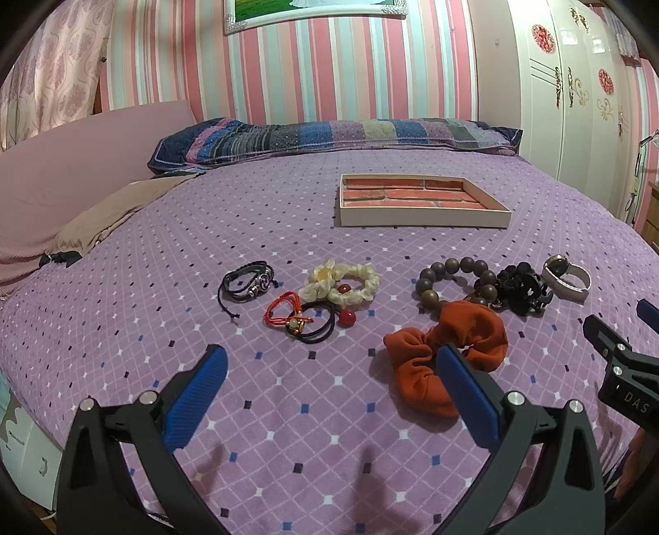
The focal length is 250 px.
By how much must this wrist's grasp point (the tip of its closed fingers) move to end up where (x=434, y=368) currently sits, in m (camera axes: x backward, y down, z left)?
(-0.047, 0.043, -0.083)

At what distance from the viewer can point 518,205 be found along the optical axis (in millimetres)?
498

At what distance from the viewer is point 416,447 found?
0.477ft

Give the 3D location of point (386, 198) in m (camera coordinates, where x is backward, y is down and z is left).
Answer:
(-0.539, -0.158, -0.126)

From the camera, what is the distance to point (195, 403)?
7.4 centimetres

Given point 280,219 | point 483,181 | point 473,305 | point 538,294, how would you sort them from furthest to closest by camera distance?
point 483,181, point 280,219, point 538,294, point 473,305

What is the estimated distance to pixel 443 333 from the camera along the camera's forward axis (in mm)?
177

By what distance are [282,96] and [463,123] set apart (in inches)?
51.11

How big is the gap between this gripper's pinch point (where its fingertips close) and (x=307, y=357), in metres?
0.101

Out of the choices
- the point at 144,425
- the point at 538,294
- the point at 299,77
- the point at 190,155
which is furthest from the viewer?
the point at 299,77

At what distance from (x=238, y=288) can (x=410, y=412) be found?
0.782ft

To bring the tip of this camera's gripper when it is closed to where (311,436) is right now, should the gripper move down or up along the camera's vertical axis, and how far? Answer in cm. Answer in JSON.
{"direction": "down", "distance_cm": 9.2}

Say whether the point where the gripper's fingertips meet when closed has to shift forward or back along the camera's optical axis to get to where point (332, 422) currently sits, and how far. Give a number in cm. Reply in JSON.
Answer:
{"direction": "forward", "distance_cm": 4.1}

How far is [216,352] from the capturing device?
9.8 centimetres

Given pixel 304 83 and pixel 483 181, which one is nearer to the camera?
pixel 483 181

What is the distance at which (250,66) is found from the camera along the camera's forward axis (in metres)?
1.395

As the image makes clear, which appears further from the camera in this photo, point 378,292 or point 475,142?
point 475,142

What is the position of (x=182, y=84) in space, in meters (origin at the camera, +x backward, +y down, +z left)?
(-1.422, -1.561, 1.235)

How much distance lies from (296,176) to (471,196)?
1.733 feet

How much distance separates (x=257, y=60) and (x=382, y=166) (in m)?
1.527

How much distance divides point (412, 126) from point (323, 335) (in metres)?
1.311

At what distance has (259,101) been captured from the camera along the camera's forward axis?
1574 mm

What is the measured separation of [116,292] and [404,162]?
982 mm

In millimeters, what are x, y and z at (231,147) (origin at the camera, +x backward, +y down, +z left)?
(-1204, -677, 541)

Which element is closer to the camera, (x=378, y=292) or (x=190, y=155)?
(x=378, y=292)

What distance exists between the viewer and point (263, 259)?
363 millimetres

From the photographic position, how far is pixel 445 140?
44.50 inches
